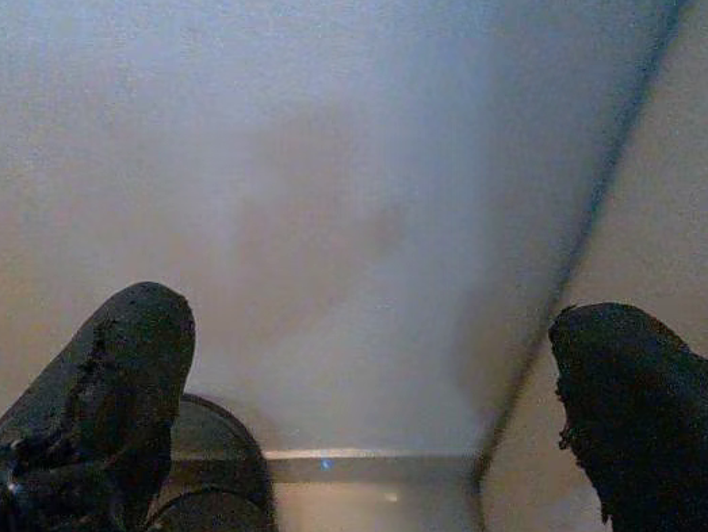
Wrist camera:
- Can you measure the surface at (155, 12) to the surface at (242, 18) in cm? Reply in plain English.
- The surface at (155, 12) and the surface at (242, 18) are 4.9 centimetres apart.
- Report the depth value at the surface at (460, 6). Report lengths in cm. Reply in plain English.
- The surface at (460, 6) appears at a camera distance of 30.2 centimetres.
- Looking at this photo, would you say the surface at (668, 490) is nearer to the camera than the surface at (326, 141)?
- yes
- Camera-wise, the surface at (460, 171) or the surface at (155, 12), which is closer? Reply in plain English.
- Between the surface at (460, 171) and the surface at (155, 12), the one more in the foreground is the surface at (155, 12).
